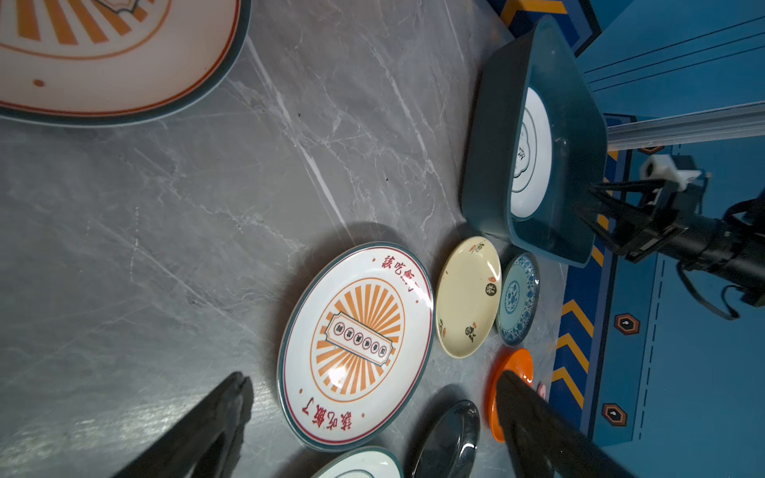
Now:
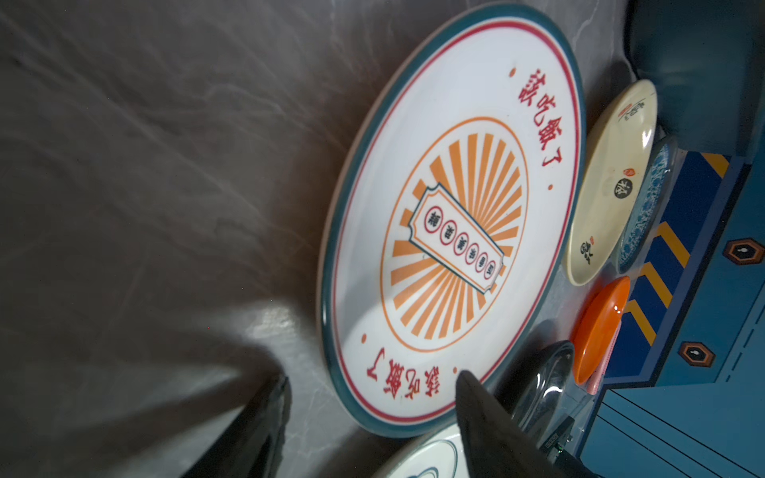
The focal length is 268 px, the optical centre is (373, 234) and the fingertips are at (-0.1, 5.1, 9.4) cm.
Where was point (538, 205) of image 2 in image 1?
[412, 311]
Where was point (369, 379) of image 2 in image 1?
[304, 413]
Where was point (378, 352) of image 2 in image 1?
[309, 399]
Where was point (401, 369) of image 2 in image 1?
[324, 411]
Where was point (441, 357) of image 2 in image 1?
[352, 406]
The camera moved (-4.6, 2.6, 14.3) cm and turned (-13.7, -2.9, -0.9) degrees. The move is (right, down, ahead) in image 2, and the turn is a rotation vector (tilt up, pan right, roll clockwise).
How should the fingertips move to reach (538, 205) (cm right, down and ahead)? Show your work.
In image 1: (412, 311)
Lens distortion: small
Corrected for the turn = (412, 311) rotated by (13.7, 2.9, 0.9) degrees = (424, 246)
Disparity in x = 424 - 538 = -114 px
Pixels from centre = 424 - 373 = 51 px
Depth = (focal length * move right - pixels from centre * move ahead) / disparity = (268 * (-4.6) - 51 * 14.3) / (-114) = (-1232.8 - 729.3) / (-114) = -1962.1 / (-114) = 17.2 cm
Right of the camera = (x - centre x) * depth / focal length = (538 - 373) * 17.2 / 268 = 10.6 cm
Down from the camera = (y - centre y) * depth / focal length = (205 - 234) * 17.2 / 268 = -1.9 cm
Offset = (right, down, depth) - fingertips = (10.6, -1.9, 17.2) - (-0.1, 5.1, 9.4) = (10.7, -7.0, 7.8) cm
Is that point where the fingertips would close? no
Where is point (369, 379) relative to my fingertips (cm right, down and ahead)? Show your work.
In image 1: (304, 413)
Lens distortion: small, but non-square pixels can throw off triangulation
Estimated depth: about 11.0 cm
Right of the camera: about -0.1 cm
Down from the camera: about 5.5 cm
Offset = (right, down, depth) - fingertips = (-0.1, 5.5, 11.0) - (-0.1, 5.1, 9.4) = (0.0, 0.4, 1.6) cm
Is that point where the fingertips would close? maybe
